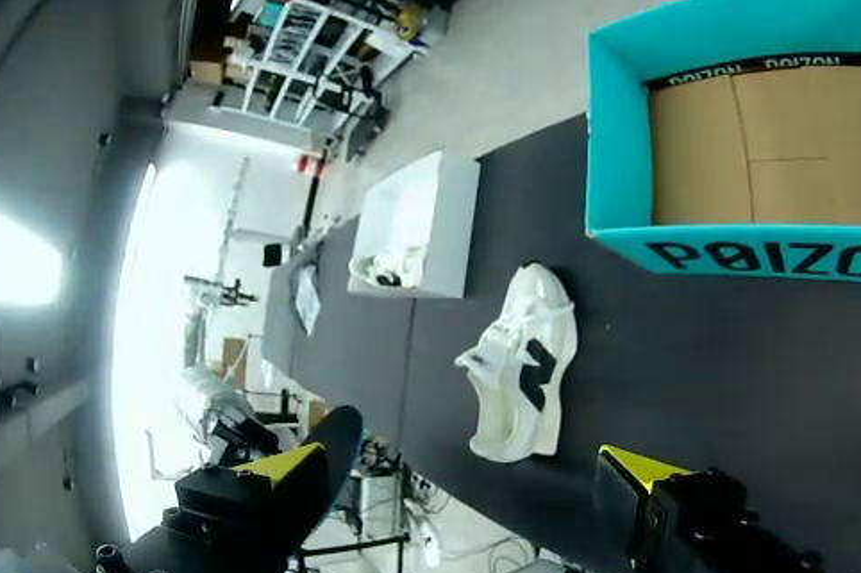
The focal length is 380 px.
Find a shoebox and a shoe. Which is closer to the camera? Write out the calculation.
Shoebox: at (724, 102), depth ≈ 34.6 cm
Shoe: at (518, 361), depth ≈ 49.7 cm
Comparison: 34.6 < 49.7
Closer to the camera: shoebox
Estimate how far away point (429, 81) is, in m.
2.819
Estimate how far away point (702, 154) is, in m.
0.378
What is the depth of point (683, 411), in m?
0.384
